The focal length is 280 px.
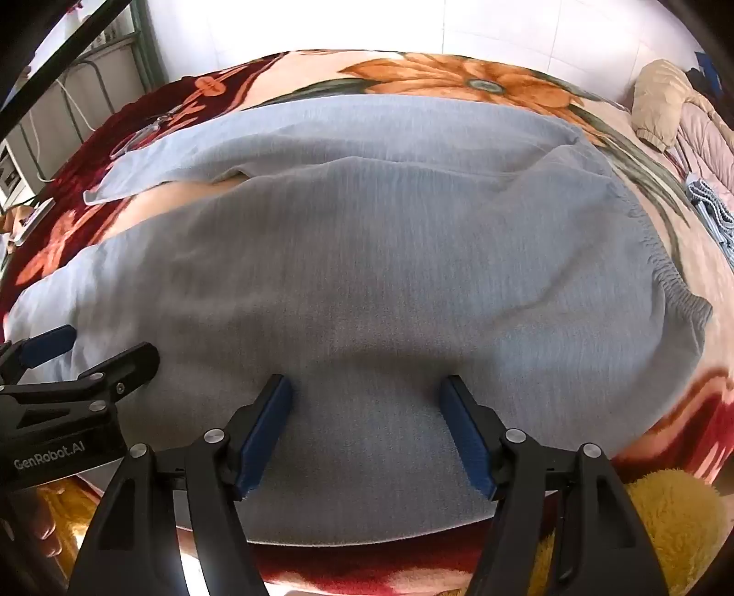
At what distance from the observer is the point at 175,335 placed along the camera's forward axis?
11.6 centimetres

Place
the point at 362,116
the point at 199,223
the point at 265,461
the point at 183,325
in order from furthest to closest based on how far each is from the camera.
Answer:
the point at 362,116 → the point at 199,223 → the point at 183,325 → the point at 265,461

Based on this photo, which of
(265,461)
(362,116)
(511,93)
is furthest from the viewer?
(511,93)

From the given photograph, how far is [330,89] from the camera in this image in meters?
0.333

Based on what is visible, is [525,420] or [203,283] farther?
[203,283]

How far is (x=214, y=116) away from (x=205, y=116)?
2.6 centimetres

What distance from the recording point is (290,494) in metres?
0.089

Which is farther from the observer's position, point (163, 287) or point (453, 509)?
point (163, 287)

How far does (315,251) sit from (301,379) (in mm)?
60

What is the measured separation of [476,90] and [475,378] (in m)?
0.471

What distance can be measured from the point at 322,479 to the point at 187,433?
62mm

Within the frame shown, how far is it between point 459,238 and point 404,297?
4.6cm

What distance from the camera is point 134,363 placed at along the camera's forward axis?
3.80 inches

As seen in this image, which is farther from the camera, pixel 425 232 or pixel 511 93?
pixel 511 93

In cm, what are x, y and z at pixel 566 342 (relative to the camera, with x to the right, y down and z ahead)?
(9.7, 1.7, 11.2)

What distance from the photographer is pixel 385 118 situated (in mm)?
211

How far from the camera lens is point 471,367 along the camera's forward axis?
0.111 meters

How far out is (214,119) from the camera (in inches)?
10.53

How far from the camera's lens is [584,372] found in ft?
0.341

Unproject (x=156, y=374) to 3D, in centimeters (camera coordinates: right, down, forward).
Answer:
(-10.3, 3.3, 10.8)

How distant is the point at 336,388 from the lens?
10.8 cm

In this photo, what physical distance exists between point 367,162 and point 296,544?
189 millimetres

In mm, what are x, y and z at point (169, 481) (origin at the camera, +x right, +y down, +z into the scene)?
(-58, 51, 56)
